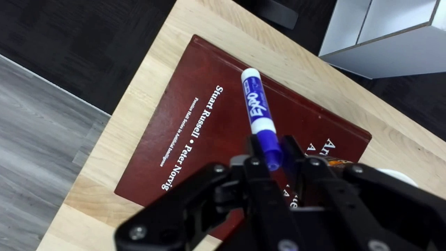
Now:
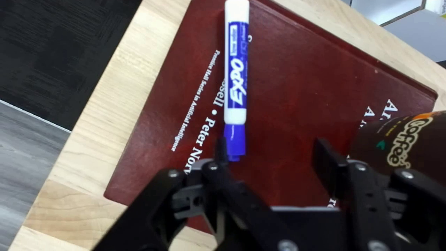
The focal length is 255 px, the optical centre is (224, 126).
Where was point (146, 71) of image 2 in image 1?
[149, 103]
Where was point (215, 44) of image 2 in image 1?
[194, 93]
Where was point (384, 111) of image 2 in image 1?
[323, 147]
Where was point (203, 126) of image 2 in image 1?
[183, 150]
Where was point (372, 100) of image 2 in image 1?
[314, 138]
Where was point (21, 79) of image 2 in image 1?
[59, 60]
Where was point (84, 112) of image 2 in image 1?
[105, 130]
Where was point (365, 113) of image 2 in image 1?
[308, 148]
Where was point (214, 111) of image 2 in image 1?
[191, 141]
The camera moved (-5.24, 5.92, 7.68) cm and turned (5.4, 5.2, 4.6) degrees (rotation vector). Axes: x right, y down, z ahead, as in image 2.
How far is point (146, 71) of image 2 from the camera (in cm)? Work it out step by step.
In image 1: (149, 103)
Lens distortion: small
Without the rotation = (149, 103) rotated by (-5.4, -5.2, -4.6) degrees = (123, 134)
Shift in y = 134 - 71 = 63 px
Pixels from centre = 134 - 126 = 8 px
Depth = (focal length * move down - pixels from centre * move ahead) / shift = (255 * 5.92 - 8 * 7.68) / 63 = (1509.6 - 61.44) / 63 = 1448.16 / 63 = 23.0 cm
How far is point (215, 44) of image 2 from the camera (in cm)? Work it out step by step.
In image 1: (194, 93)
Lens distortion: small
Without the rotation = (194, 93) rotated by (-5.4, -5.2, -4.6) degrees = (169, 120)
Shift in y = 120 - 44 = 76 px
Pixels from centre = 120 - 126 = -6 px
Depth = (focal length * move down - pixels from centre * move ahead) / shift = (255 * 5.92 - (-6) * 7.68) / 76 = (1509.6 - (-46.08)) / 76 = 1555.68 / 76 = 20.5 cm
